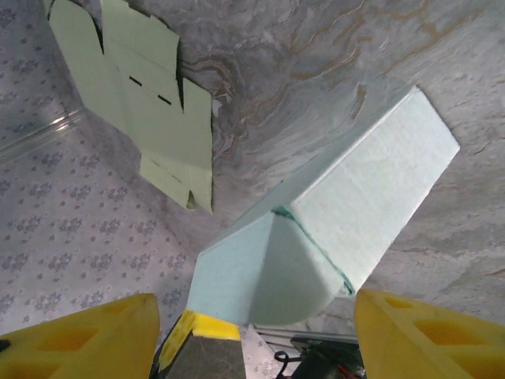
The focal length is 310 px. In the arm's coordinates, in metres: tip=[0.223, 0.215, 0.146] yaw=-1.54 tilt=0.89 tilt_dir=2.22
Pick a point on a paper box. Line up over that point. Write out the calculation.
Paper box: pixel (331, 214)
Where the gripper would land: (323, 237)
Offset right in the image: about -0.003 m
Offset up in the image: about 0.003 m
Image right, in the arm's axes = (cos(yaw), sin(yaw)) = (cos(-1.54), sin(-1.54)) = (0.031, -1.000)
Image up, in the arm's axes = (-sin(yaw), cos(yaw)) = (1.000, 0.031)
Move = offset right * image right + offset up * image up = -0.003 * (0.031, -1.000) + 0.003 * (1.000, 0.031) = (0.003, 0.003) m
Goal = tip + move = (0.223, 0.215) + (0.003, 0.003) = (0.226, 0.218) m
Distance to move = sqrt(0.003^2 + 0.003^2) = 0.004 m
Lined up to begin with (within 0.02 m)? 0.004 < 0.02, so yes
